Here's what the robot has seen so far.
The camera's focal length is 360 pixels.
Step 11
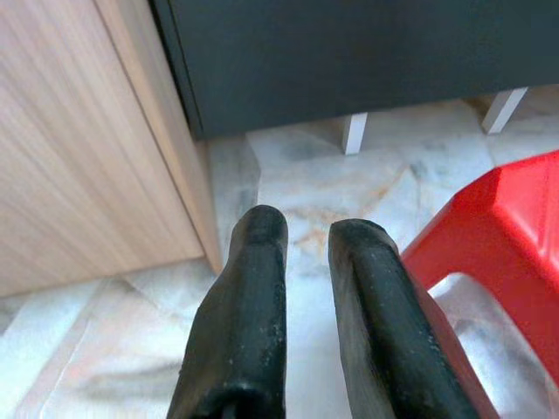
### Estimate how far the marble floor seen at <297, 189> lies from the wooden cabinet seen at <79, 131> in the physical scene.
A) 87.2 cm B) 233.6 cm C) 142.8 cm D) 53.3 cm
D

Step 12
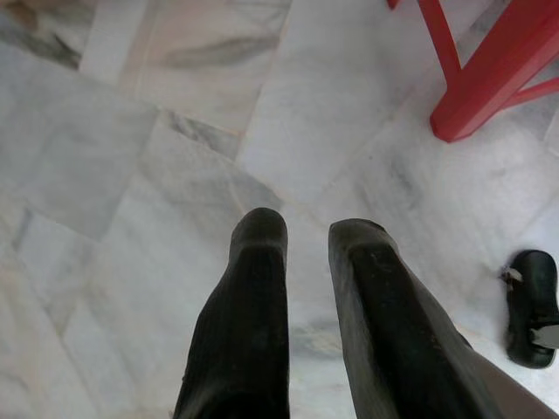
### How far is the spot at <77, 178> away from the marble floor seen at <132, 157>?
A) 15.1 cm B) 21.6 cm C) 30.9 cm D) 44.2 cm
A

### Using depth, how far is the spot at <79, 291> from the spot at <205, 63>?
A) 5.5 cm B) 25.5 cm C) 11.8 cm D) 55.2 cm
D

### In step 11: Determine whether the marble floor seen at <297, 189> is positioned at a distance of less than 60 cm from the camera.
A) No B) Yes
A

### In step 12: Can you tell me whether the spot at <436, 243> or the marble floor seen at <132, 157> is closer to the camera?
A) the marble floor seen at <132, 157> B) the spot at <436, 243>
B

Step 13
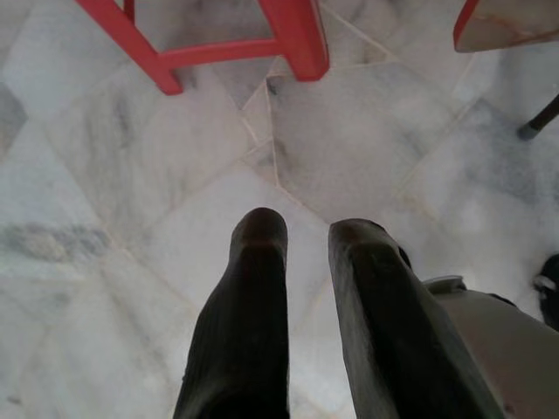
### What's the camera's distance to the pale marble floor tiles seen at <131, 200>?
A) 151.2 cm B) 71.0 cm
B

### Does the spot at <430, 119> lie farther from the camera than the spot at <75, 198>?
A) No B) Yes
A

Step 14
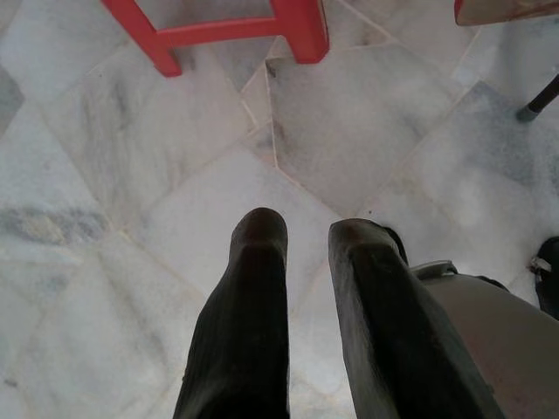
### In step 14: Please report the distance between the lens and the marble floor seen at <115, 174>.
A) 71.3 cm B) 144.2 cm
A

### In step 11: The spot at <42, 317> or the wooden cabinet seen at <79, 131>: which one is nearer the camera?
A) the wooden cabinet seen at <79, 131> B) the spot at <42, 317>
A

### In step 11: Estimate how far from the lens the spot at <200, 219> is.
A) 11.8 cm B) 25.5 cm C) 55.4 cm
C

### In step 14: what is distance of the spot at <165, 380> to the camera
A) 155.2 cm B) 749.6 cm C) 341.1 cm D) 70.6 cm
D

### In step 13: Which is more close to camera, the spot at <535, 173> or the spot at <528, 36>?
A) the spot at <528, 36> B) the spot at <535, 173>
A

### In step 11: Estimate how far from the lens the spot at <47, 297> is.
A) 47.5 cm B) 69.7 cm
B

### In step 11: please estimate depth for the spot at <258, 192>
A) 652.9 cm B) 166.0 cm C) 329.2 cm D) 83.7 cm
D

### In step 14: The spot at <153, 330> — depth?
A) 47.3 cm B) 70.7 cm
B

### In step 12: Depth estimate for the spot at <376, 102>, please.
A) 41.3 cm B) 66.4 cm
B

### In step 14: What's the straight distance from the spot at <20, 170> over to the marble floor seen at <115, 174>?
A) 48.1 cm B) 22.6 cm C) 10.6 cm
B

